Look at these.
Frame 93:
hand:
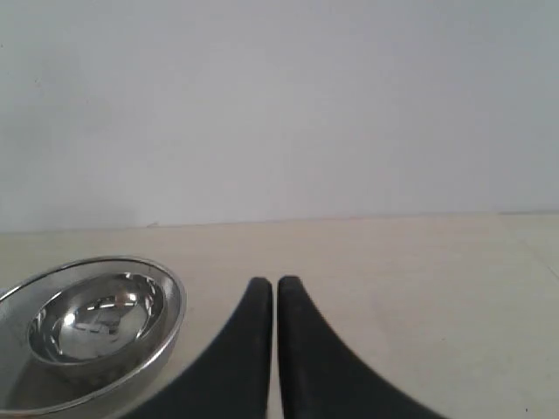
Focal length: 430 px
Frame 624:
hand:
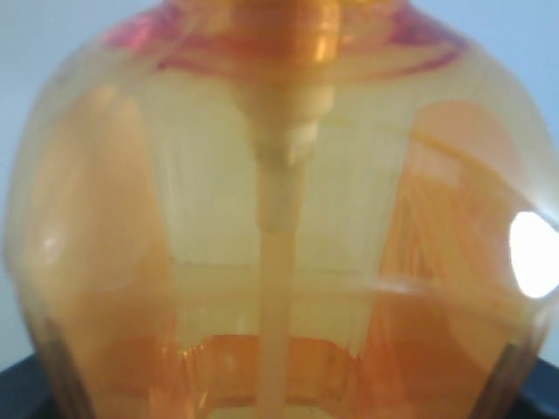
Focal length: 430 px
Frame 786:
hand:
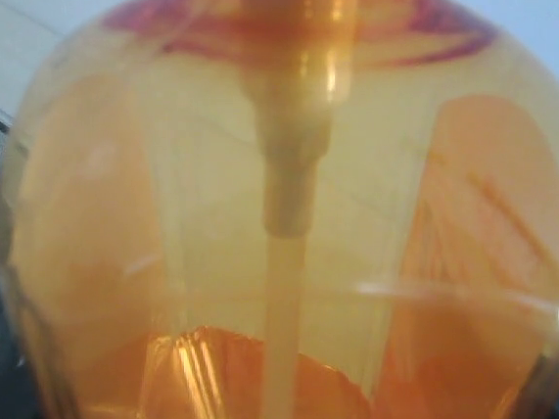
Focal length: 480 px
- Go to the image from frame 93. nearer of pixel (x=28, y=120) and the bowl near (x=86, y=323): The bowl near (x=86, y=323)
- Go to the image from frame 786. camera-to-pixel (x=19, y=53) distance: 36 centimeters
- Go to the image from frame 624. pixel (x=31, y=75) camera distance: 36 centimeters
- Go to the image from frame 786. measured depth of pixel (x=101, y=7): 37 centimeters
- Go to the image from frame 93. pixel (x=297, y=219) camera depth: 75 centimeters
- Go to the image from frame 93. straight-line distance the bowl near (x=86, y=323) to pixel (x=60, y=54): 38 centimeters
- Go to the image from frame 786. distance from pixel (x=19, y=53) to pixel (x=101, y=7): 7 centimeters
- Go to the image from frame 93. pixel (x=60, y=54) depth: 62 centimeters
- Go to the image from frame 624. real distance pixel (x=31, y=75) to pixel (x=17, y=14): 5 centimeters
